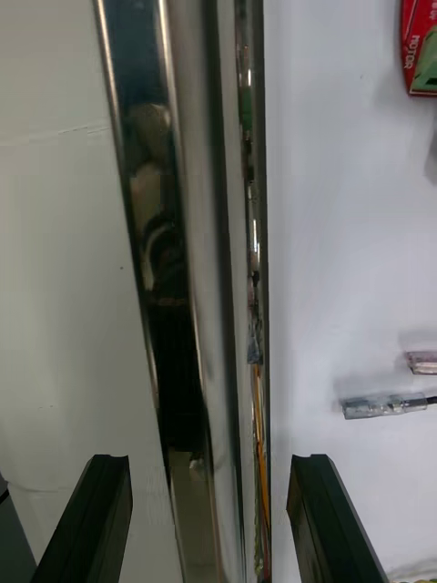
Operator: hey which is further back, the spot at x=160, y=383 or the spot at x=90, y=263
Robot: the spot at x=90, y=263
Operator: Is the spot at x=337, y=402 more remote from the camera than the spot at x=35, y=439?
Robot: no
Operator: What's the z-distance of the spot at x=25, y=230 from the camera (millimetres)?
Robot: 102 millimetres
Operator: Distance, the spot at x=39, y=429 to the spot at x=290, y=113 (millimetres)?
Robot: 132 millimetres
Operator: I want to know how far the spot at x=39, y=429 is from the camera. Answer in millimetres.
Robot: 130 millimetres
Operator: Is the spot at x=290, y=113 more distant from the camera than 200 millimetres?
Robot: no
